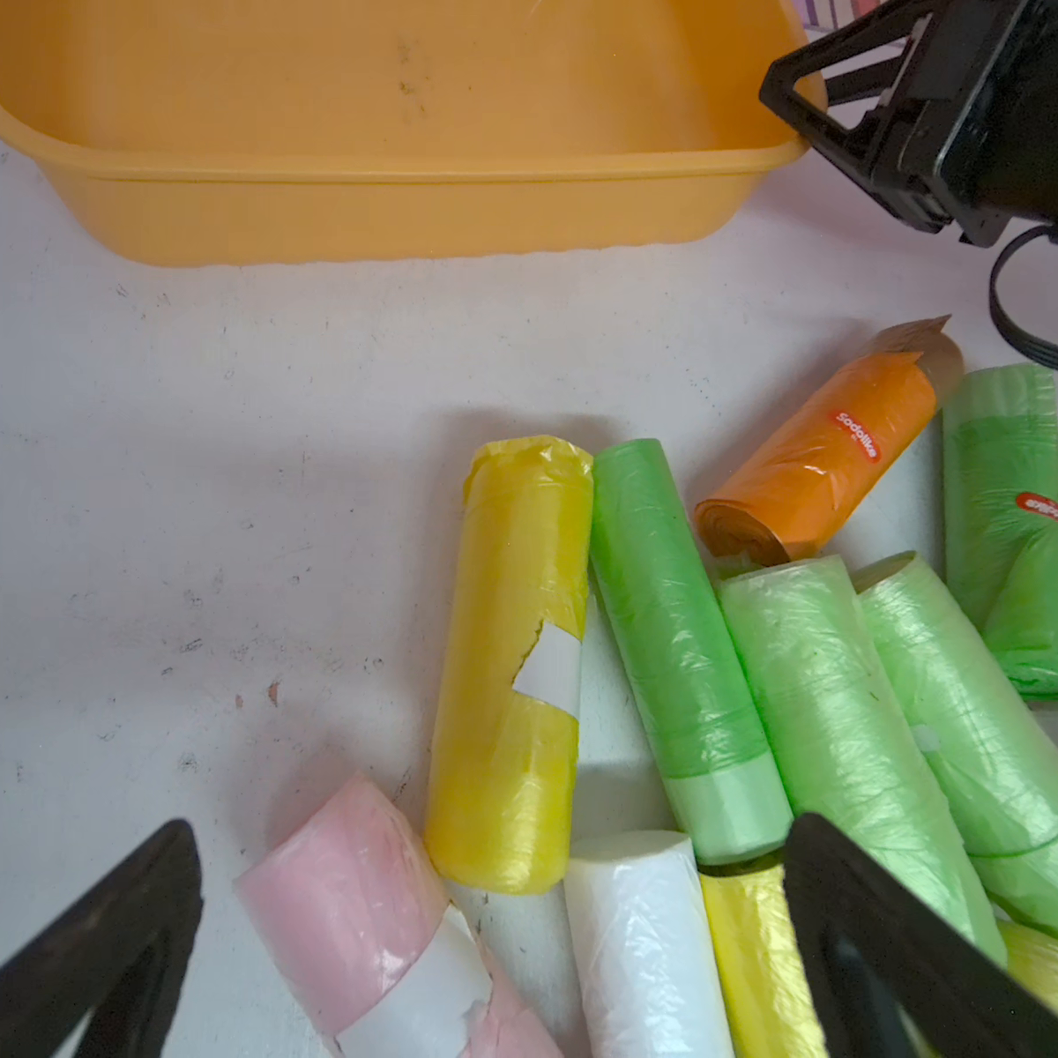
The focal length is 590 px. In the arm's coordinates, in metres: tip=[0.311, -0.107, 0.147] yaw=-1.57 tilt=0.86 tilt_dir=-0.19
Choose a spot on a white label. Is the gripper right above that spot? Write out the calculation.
White label: at (420, 1019)
Going straight down, the gripper lands at: (411, 804)
Offset right in the picture ≈ 0.001 m
Offset up in the picture ≈ -0.048 m
Picture right, in the arm's axes = (cos(yaw), sin(yaw)) = (cos(-1.57), sin(-1.57)) = (0.001, -1.000)
Picture up, in the arm's axes = (-sin(yaw), cos(yaw)) = (1.000, 0.001)
Move = offset right × picture right + offset up × picture up = 0.001 × (0.001, -1.000) + (-0.048) × (1.000, 0.001) = (-0.048, -0.001) m
Target = tip + move = (0.311, -0.107) + (-0.048, -0.001) = (0.263, -0.108) m
Length of the move = √((-0.048)² + (-0.001)²) = 0.048 m
Lined up (within 0.02 m)? 0.048 ≥ 0.02, so no
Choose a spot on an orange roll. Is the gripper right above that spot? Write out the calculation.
Orange roll: at (785, 501)
Going straight down, the gripper lands at: (411, 804)
Offset right in the picture ≈ 0.141 m
Offset up in the picture ≈ 0.104 m
Picture right, in the arm's axes = (cos(yaw), sin(yaw)) = (cos(-1.57), sin(-1.57)) = (0.001, -1.000)
Picture up, in the arm's axes = (-sin(yaw), cos(yaw)) = (1.000, 0.001)
Move = offset right × picture right + offset up × picture up = 0.141 × (0.001, -1.000) + 0.104 × (1.000, 0.001) = (0.104, -0.141) m
Target = tip + move = (0.311, -0.107) + (0.104, -0.141) = (0.415, -0.248) m
Length of the move = √(0.104² + (-0.141)²) = 0.175 m
Lined up (within 0.02 m)? 0.175 ≥ 0.02, so no
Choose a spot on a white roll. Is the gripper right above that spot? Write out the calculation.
White roll: at (632, 879)
Going straight down, the gripper lands at: (411, 804)
Offset right in the picture ≈ 0.068 m
Offset up in the picture ≈ -0.020 m
Picture right, in the arm's axes = (cos(yaw), sin(yaw)) = (cos(-1.57), sin(-1.57)) = (0.001, -1.000)
Picture up, in the arm's axes = (-sin(yaw), cos(yaw)) = (1.000, 0.001)
Move = offset right × picture right + offset up × picture up = 0.068 × (0.001, -1.000) + (-0.020) × (1.000, 0.001) = (-0.020, -0.068) m
Target = tip + move = (0.311, -0.107) + (-0.020, -0.068) = (0.291, -0.175) m
Length of the move = √((-0.020)² + (-0.068)²) = 0.071 m
Lined up (within 0.02 m)? 0.071 ≥ 0.02, so no
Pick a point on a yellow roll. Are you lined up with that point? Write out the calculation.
Yellow roll: at (502, 755)
Going straight down, the gripper lands at: (411, 804)
Offset right in the picture ≈ 0.025 m
Offset up in the picture ≈ 0.015 m
Picture right, in the arm's axes = (cos(yaw), sin(yaw)) = (cos(-1.57), sin(-1.57)) = (0.001, -1.000)
Picture up, in the arm's axes = (-sin(yaw), cos(yaw)) = (1.000, 0.001)
Move = offset right × picture right + offset up × picture up = 0.025 × (0.001, -1.000) + 0.015 × (1.000, 0.001) = (0.015, -0.025) m
Target = tip + move = (0.311, -0.107) + (0.015, -0.025) = (0.326, -0.132) m
Length of the move = √(0.015² + (-0.025)²) = 0.029 m
Lined up (within 0.02 m)? 0.029 ≥ 0.02, so no
